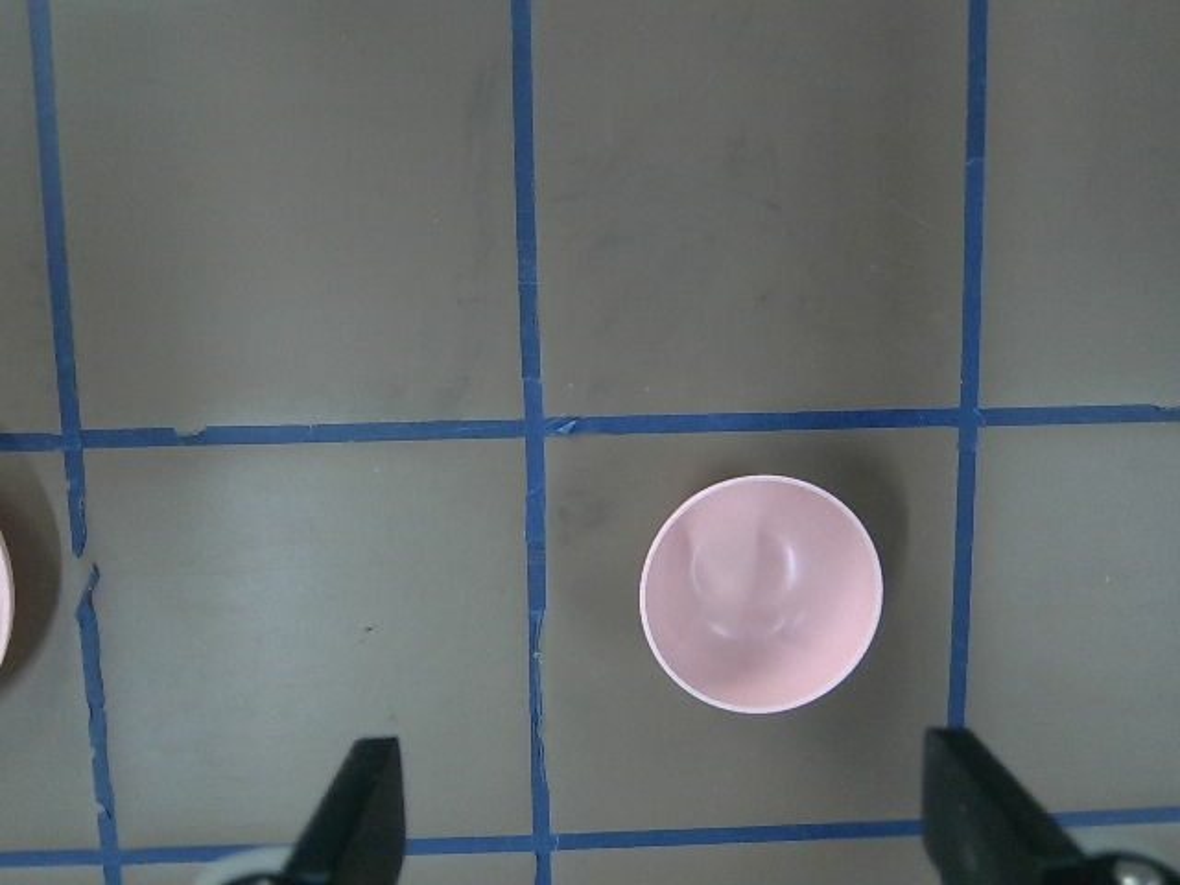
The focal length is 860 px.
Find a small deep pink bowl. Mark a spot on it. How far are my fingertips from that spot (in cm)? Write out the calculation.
Where the fingertips would meet: at (657, 753), depth ≈ 16.0 cm
Small deep pink bowl: at (760, 585), depth ≈ 46.9 cm
Forward = object depth - fingertip depth = 46.9 - 16.0 = 30.9 cm
Right of the fingertips ≈ 8.0 cm
Down from the fingertips ≈ 1.9 cm
Distance = √(forward² + right² + down²) = √(30.9² + 8.0² + 1.9²) = 32.0 cm
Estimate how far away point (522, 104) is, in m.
0.434
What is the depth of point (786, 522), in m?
0.457
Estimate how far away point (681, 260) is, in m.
0.447
